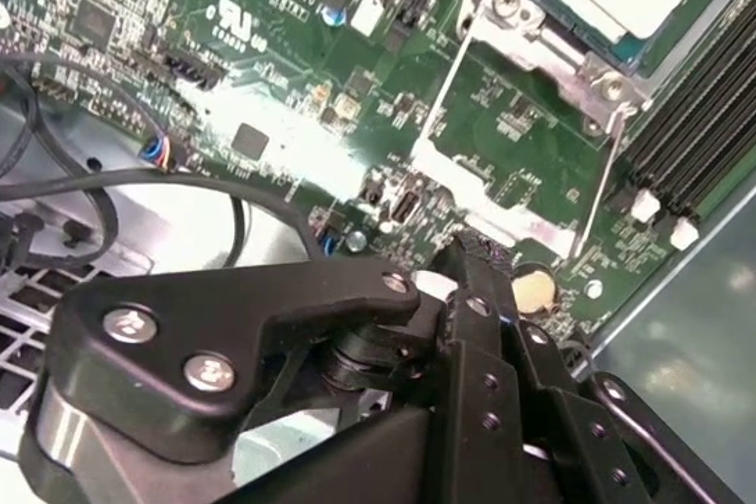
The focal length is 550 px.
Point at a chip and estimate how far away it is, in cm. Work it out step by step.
Position in the image: (93, 25)
Edges: (85, 40), (101, 8)
Apparent size = √((101 − 85)² + (40 − 8)²) = 36 px
True size ≈ 1.2 cm
Depth = focal length × true size / apparent size = 550 × 1.2 / 36 = 18.3 cm
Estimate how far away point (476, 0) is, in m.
0.17
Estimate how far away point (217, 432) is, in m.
0.07
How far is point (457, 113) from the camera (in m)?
0.20
